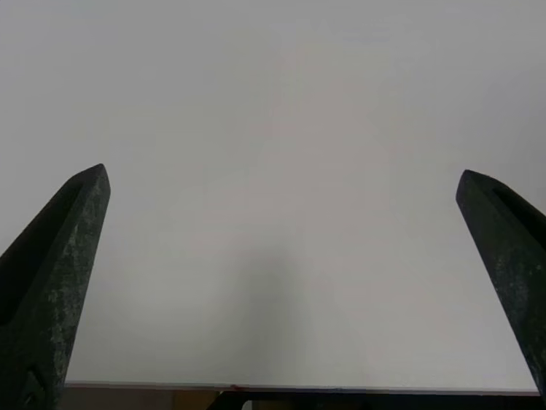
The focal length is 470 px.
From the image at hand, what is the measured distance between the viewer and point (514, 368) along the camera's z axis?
0.698 feet

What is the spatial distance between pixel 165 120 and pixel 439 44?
0.18 m

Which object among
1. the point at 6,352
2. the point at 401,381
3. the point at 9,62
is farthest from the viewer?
the point at 9,62

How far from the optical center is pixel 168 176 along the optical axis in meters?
0.27

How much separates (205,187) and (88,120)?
9.5 cm

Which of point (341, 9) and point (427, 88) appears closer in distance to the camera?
point (427, 88)

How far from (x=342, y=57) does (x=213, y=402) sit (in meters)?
0.22

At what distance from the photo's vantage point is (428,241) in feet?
0.80

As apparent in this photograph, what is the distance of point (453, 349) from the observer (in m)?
0.22

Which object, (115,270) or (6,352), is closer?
(6,352)

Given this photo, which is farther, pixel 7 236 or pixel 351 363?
pixel 7 236

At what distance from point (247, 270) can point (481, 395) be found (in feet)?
0.39

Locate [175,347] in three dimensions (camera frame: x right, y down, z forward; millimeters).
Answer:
(-47, 68, 224)

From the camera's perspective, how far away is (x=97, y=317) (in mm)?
233

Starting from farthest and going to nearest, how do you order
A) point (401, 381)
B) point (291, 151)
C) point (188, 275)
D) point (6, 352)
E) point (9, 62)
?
point (9, 62) → point (291, 151) → point (188, 275) → point (401, 381) → point (6, 352)

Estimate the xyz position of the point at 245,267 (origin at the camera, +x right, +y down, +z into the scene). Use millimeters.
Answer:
(-15, 32, 241)

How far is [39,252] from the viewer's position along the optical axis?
0.09 meters

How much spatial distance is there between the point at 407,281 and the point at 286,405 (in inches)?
3.24

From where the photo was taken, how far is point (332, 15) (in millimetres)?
324

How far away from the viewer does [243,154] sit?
274mm

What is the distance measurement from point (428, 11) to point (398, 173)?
0.13 metres

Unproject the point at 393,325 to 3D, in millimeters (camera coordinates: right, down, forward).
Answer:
(56, 56, 224)

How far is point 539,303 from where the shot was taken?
9.3cm
